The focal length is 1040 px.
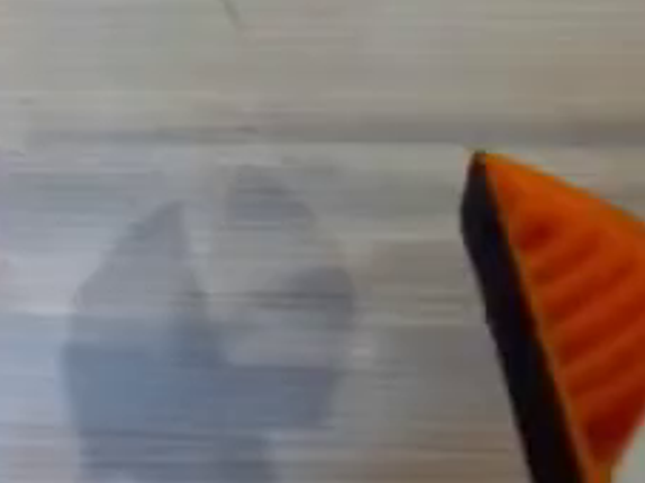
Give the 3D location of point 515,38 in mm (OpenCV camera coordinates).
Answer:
(62, -66, 341)

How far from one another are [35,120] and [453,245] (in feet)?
0.463

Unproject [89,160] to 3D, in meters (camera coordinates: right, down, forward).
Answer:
(-0.076, -0.026, 0.333)

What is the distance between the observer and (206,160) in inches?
13.19

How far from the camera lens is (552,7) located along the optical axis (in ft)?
1.122

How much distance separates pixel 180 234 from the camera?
0.334 m

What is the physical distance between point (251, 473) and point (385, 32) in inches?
5.77

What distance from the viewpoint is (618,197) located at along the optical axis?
13.40 inches

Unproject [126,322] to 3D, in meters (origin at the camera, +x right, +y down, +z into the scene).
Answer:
(-0.063, 0.026, 0.332)

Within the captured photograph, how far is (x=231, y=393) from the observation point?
1.091ft

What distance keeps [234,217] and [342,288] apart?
4.1cm

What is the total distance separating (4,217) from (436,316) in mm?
142

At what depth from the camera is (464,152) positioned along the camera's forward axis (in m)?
0.339

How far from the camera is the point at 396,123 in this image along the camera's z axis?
338 millimetres

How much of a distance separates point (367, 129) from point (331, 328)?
0.212 ft

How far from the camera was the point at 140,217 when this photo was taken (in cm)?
33.3

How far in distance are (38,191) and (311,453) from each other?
0.120 metres

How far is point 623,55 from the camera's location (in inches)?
13.48
